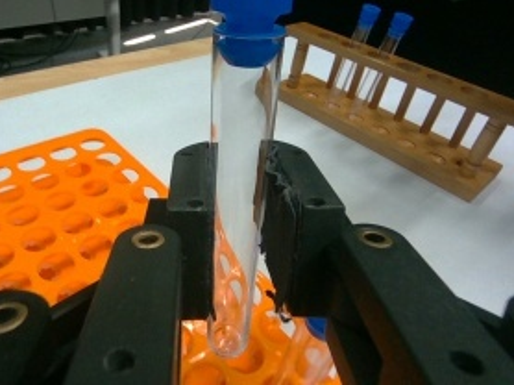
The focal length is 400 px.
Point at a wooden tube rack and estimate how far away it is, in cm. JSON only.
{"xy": [459, 167], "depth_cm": 37.4}
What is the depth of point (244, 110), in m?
0.072
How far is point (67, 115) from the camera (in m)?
0.412
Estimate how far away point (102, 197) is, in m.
0.247
